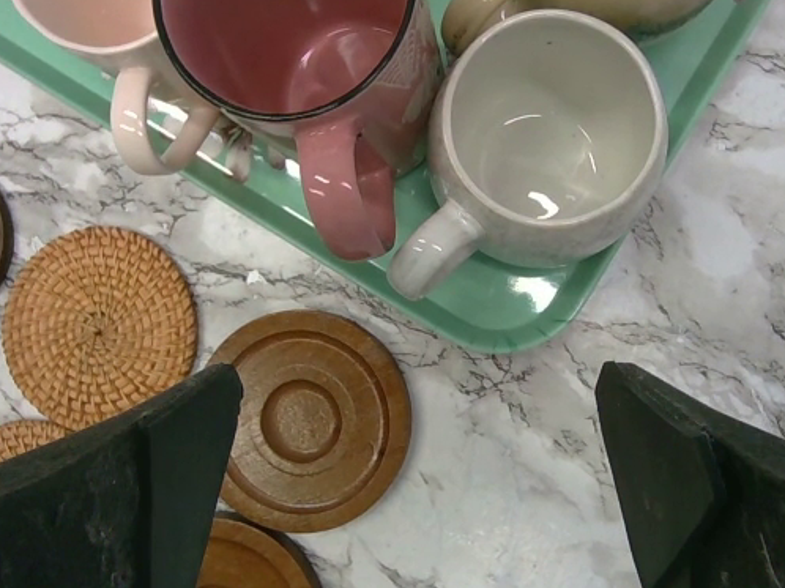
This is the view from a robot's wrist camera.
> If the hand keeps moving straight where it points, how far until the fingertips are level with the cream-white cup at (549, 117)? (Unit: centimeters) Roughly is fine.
17 cm
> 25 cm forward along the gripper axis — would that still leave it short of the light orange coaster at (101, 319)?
no
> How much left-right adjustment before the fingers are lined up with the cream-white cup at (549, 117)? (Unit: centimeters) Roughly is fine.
right by 6 cm
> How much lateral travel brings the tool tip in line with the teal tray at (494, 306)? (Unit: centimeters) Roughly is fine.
right by 3 cm
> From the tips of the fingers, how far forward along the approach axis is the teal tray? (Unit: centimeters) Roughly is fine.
11 cm
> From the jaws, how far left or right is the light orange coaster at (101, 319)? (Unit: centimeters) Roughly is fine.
left by 17 cm
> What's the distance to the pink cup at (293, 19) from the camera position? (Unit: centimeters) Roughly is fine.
27 cm
